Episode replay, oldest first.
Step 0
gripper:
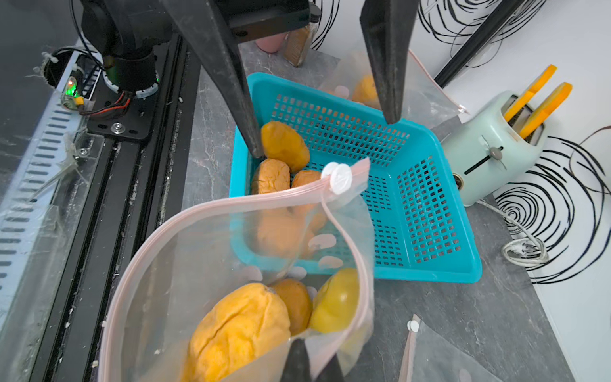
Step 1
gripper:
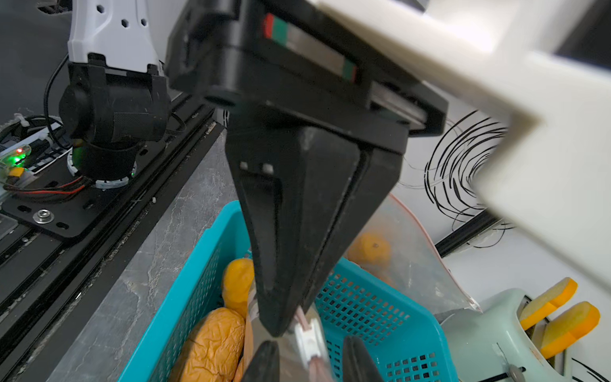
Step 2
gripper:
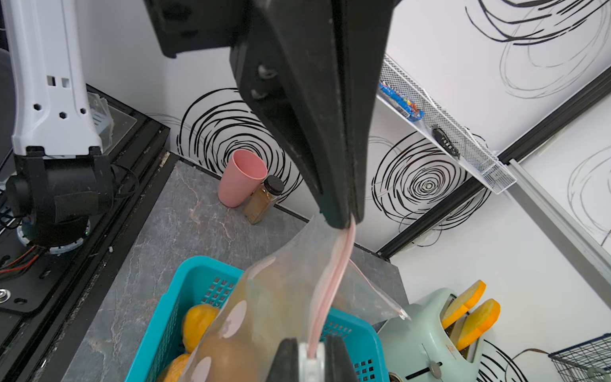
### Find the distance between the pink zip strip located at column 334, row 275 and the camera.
The pink zip strip located at column 334, row 275 sits about 3.7 in away.

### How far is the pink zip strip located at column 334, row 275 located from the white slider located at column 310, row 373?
Close to 1.1 in.

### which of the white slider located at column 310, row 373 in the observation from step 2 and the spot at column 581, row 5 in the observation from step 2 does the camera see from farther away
It would be the spot at column 581, row 5 in the observation from step 2.

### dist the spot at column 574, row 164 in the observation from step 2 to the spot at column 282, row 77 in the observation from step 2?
Roughly 30.4 in in a straight line.

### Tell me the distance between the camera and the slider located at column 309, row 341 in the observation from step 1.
Close to 3.5 in.

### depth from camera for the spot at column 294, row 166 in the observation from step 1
I'd say 3.1 in.

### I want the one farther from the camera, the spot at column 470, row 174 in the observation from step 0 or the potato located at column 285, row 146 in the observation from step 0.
The spot at column 470, row 174 in the observation from step 0 is farther.

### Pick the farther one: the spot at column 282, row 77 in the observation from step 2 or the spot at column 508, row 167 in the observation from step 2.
The spot at column 508, row 167 in the observation from step 2 lies farther out.

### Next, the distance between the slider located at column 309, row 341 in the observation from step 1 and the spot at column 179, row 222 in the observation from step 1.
roughly 13.2 in

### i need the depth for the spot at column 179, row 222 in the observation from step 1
Approximately 14.7 in.

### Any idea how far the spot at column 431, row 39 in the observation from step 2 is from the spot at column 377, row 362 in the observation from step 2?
22.0 in

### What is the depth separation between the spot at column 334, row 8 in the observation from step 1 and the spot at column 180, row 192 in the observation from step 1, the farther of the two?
The spot at column 180, row 192 in the observation from step 1 is farther by 13.5 in.

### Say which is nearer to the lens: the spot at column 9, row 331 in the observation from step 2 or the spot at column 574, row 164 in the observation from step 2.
Closer: the spot at column 9, row 331 in the observation from step 2

